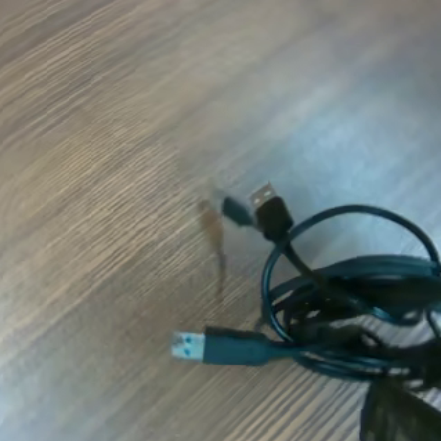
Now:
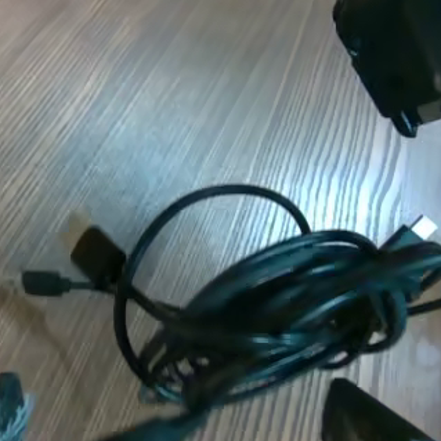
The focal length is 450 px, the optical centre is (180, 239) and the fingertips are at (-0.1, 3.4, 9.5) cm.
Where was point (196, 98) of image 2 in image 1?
[416, 127]
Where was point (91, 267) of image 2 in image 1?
[268, 223]
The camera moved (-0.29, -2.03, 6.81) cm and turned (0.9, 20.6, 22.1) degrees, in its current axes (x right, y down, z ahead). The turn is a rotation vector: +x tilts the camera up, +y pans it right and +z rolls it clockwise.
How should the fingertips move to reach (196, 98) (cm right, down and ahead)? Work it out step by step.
Same point in image 1: (416, 127)
Lens distortion: small
Corrected for the turn = (416, 127) rotated by (-0.9, -20.6, -22.1) degrees = (188, 101)
Shift in x = 188 − 196 = -8 px, too small to triangulate
Estimated depth ≈ 32.6 cm
Right of the camera = (x − centre x) × depth / focal length = (196 − 180) × 32.6 / 450 = 1.2 cm
Down from the camera = (y − centre y) × depth / focal length = (98 − 239) × 32.6 / 450 = -10.2 cm
From the fingertips = (right, down, depth) − fingertips = (1.2, -10.2, 32.6) − (-0.1, 3.4, 9.5) = (1.3, -13.6, 23.1) cm
Would closing now pinch that exact spot? no
